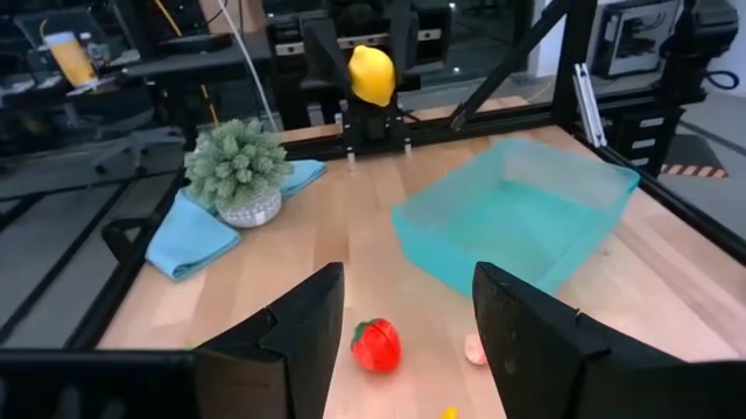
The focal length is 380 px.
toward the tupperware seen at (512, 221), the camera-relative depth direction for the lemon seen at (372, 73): farther
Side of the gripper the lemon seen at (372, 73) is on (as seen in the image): left
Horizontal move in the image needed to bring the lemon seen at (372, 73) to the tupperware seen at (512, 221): right.
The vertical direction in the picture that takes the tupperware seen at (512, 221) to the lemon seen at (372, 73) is up.
